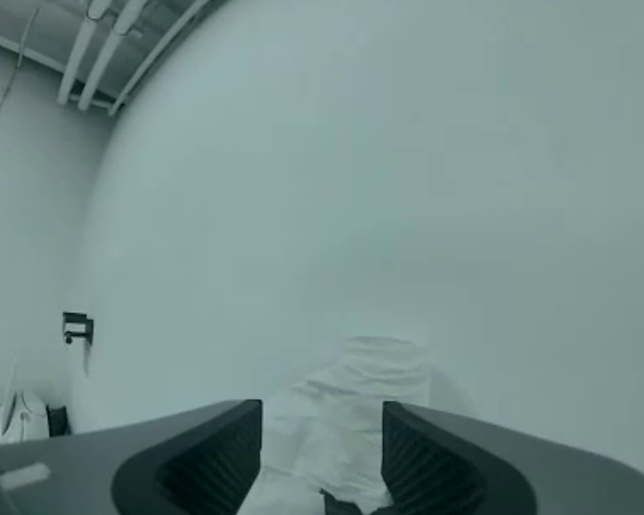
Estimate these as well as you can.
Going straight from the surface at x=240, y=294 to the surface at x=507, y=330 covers 28.7 centimetres.
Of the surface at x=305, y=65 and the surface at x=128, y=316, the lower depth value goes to the surface at x=305, y=65.
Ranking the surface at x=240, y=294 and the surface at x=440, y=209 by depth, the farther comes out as the surface at x=240, y=294.
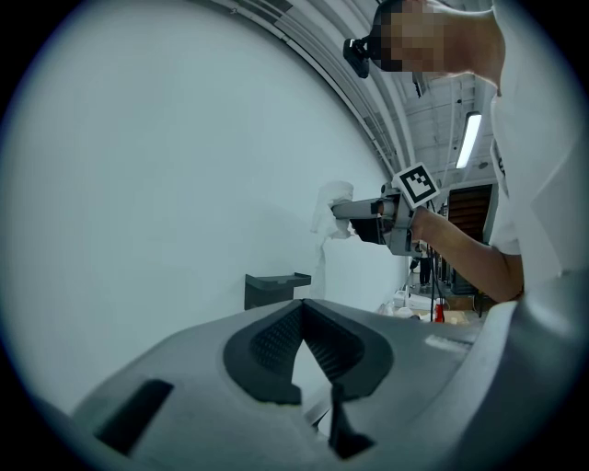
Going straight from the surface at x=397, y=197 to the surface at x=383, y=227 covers 7.0 centimetres.
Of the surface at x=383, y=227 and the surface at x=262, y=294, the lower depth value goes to the surface at x=383, y=227.
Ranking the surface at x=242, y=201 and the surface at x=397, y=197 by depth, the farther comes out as the surface at x=242, y=201.
